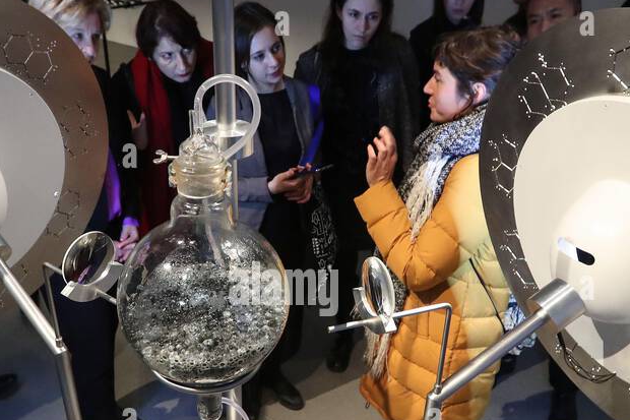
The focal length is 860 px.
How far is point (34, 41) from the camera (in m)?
1.169
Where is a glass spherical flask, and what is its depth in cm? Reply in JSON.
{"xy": [202, 283], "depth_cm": 103.8}
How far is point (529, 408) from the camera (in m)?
3.285
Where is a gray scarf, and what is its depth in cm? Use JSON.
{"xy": [425, 197], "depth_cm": 203.0}
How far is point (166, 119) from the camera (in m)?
2.714
